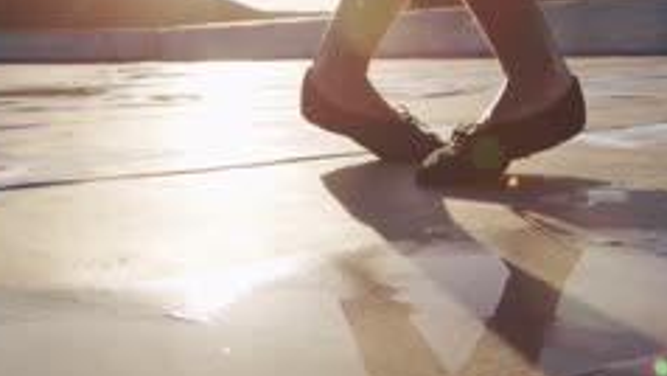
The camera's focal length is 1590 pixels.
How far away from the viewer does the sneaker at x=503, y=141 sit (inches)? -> Close to 86.0 inches.
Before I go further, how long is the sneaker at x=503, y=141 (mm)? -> It's 250 millimetres long.
